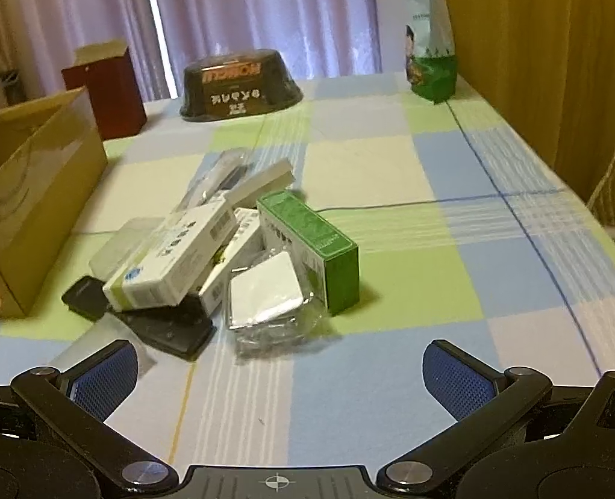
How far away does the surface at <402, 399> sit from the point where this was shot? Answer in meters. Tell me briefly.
The estimated depth of the surface at <402, 399> from the camera is 0.283 meters.
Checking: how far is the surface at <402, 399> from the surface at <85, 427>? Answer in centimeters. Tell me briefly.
Going straight from the surface at <402, 399> to the surface at <85, 427> covers 24.9 centimeters.
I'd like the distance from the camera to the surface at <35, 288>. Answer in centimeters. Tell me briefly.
In this image, the depth of the surface at <35, 288> is roughly 40.4 centimeters.
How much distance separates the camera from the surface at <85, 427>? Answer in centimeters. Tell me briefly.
From where the picture was taken, the surface at <85, 427> is about 6.6 centimeters away.
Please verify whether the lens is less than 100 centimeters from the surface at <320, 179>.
yes
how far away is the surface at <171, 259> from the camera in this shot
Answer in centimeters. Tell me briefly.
The distance from the camera to the surface at <171, 259> is 33.7 centimeters.
